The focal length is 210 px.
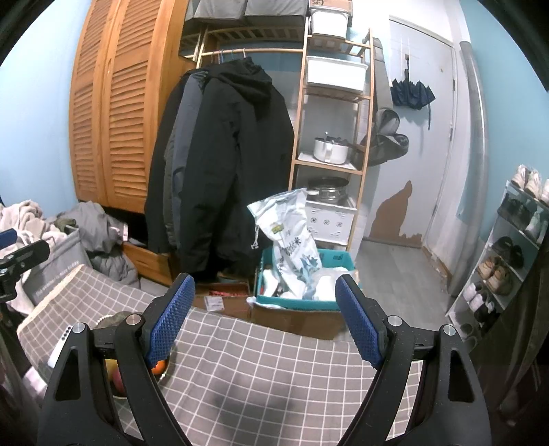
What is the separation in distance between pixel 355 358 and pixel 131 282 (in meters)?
1.071

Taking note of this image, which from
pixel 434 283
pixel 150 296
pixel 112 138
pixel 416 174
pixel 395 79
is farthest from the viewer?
pixel 416 174

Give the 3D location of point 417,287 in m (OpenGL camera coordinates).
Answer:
(1.040, -0.449, -1.132)

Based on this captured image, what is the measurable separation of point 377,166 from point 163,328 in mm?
1185

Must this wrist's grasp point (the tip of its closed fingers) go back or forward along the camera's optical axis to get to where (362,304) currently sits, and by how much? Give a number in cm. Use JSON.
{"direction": "back", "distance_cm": 4.8}

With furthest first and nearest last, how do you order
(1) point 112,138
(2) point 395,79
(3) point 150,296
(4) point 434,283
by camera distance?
(4) point 434,283 > (2) point 395,79 > (1) point 112,138 > (3) point 150,296

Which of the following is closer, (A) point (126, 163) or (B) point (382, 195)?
(A) point (126, 163)

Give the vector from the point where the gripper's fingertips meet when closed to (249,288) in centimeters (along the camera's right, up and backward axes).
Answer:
(-7.2, -25.2, -75.6)

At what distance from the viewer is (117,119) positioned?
26.68 inches

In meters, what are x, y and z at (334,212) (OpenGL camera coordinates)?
(0.268, 0.037, -0.802)

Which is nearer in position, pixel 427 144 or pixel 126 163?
pixel 126 163

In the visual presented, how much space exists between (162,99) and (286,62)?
0.663 m

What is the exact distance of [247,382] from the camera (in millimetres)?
346

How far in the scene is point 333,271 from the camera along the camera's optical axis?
64.6cm

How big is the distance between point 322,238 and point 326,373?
56.5cm

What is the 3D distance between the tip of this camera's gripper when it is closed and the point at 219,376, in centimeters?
36.4

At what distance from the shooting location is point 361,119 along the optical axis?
35.46 inches

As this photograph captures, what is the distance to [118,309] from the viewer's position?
0.458 metres

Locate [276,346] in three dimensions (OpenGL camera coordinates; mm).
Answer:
(24, -289, -430)

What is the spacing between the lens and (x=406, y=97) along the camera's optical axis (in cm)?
104.6

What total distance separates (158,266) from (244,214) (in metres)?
0.584

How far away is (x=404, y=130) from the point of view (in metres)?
1.250

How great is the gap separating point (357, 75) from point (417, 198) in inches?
52.20

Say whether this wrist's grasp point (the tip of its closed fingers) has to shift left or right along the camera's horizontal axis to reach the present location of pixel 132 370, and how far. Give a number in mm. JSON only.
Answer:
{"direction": "left", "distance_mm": 43}

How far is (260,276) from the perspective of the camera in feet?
2.222

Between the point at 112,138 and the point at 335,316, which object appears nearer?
the point at 335,316

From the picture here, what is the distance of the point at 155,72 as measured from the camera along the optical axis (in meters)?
0.566
